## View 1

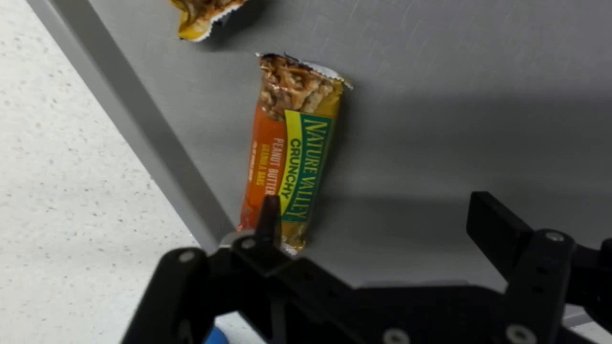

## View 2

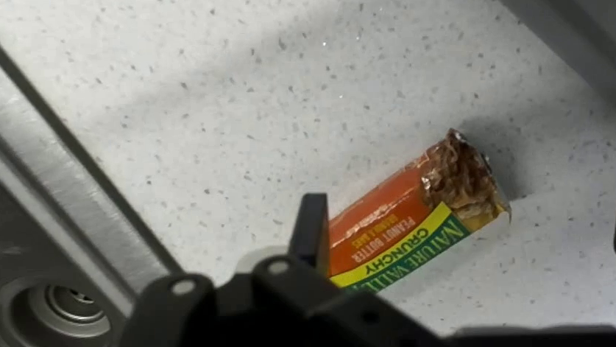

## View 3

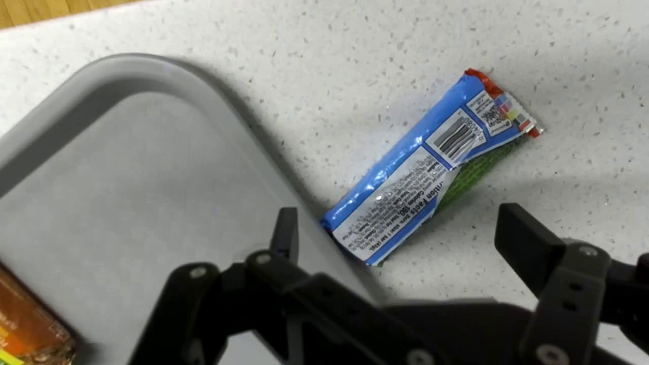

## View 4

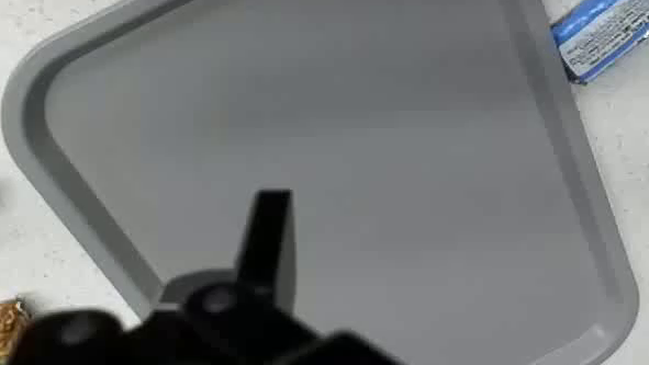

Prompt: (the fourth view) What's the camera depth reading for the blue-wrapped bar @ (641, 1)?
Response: 0.470 m

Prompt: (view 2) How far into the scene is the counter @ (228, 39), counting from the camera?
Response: 0.232 m

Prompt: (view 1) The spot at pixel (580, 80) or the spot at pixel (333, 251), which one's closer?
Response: the spot at pixel (580, 80)

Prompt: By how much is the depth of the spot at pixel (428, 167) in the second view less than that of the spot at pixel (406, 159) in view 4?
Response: 0.276 m

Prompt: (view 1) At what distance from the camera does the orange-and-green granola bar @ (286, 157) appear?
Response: 0.189 m

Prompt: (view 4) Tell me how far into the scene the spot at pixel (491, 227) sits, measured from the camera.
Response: 0.551 m

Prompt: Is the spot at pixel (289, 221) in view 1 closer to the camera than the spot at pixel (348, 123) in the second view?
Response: yep

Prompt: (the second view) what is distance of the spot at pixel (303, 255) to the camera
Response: 0.124 m

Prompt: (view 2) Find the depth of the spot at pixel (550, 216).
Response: 0.262 m

